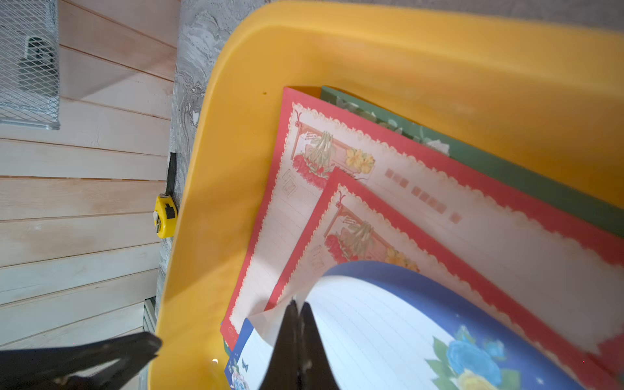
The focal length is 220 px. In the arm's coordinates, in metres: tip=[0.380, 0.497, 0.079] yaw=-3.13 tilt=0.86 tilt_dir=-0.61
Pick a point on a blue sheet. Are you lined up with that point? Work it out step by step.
Blue sheet: at (371, 330)
Where the gripper would land if lowered vertically: (360, 281)
Error right in the picture ≈ 0.010 m
Error up in the picture ≈ -0.022 m
Picture right, in the arm's axes = (cos(yaw), sin(yaw)) = (cos(-3.13), sin(-3.13)) = (-1.000, -0.012)
Picture up, in the arm's axes = (-sin(yaw), cos(yaw)) = (0.012, -1.000)
Move = error right * picture right + error up * picture up = 0.010 * (-1.000, -0.012) + (-0.022) * (0.012, -1.000) = (-0.010, 0.022) m
Goal = tip + move = (0.380, 0.497) + (-0.010, 0.022) = (0.370, 0.519) m
Length of the move = sqrt((-0.010)^2 + 0.022^2) = 0.024 m
Lined up (within 0.02 m)? 0.024 >= 0.02, so no
